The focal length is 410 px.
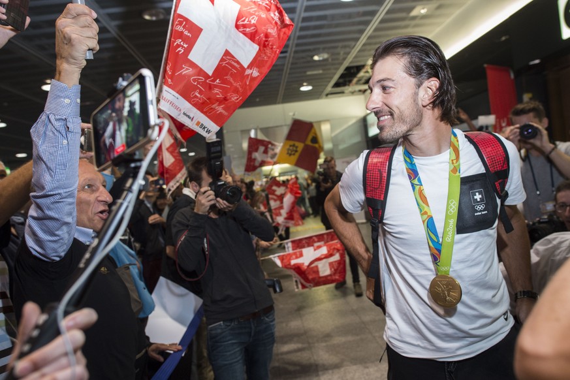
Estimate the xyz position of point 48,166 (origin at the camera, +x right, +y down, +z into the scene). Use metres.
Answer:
(-0.62, -0.06, 1.08)

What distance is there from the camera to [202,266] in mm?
2465

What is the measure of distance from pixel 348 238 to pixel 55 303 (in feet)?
5.13

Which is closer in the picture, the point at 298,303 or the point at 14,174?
the point at 14,174

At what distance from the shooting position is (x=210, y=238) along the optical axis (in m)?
2.43

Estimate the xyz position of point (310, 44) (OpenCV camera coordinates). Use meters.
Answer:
(0.46, -2.61, 7.46)

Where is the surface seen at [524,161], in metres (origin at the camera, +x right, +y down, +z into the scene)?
(2.06, -0.24, 3.56)

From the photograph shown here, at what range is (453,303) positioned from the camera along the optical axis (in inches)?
56.2

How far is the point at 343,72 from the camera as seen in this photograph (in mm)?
9836

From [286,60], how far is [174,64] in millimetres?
6690

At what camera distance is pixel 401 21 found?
703 cm

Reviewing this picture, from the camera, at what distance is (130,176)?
2.44 feet

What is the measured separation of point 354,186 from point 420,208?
337 mm

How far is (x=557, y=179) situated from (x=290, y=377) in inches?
109

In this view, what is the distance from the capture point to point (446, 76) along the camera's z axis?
1704mm

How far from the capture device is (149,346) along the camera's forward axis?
2426mm

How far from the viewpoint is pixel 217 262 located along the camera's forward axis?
2404mm

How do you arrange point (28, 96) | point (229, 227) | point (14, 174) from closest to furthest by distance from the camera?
point (14, 174) < point (229, 227) < point (28, 96)

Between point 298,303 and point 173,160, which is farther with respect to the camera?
point 298,303

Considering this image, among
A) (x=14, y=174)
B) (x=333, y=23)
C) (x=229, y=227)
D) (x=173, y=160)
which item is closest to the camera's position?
(x=14, y=174)

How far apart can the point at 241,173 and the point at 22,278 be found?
11.7m

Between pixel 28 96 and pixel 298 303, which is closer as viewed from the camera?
pixel 298 303

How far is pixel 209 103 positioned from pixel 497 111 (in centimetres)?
538
